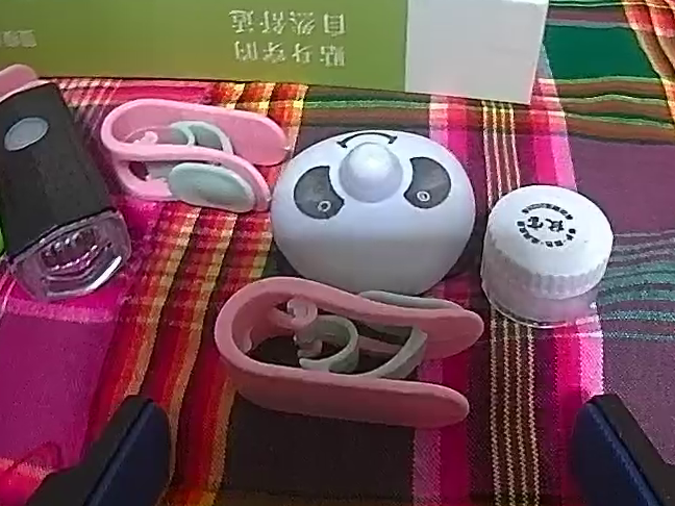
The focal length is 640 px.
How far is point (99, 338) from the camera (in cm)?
13.3
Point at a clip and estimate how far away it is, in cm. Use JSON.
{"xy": [338, 329], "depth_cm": 12.1}
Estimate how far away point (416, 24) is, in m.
0.167
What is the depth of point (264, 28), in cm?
17.5
